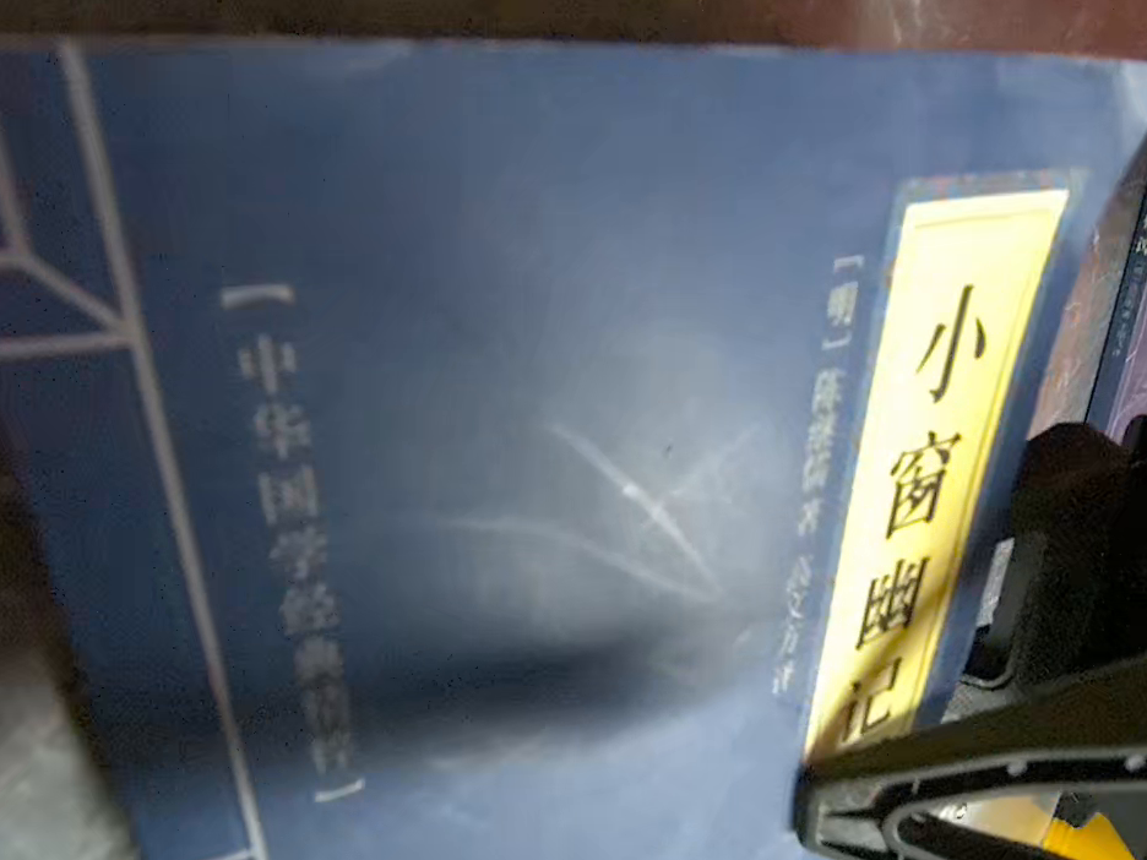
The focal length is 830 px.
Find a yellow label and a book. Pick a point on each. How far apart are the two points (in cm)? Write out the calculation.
Yellow label: pixel (974, 245), depth ≈ 10.4 cm
Book: pixel (516, 373), depth ≈ 7.9 cm
Gap across the image ≈ 5.8 cm
Depth gap = 10.4 - 7.9 = 2.5 cm
Straight-line distance = sqrt(gap across the image^2 + depth gap^2) = sqrt(5.8^2 + 2.5^2) = 6.3 cm
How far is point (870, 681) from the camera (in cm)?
13.5
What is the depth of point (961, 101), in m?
0.091
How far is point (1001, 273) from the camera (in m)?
0.109
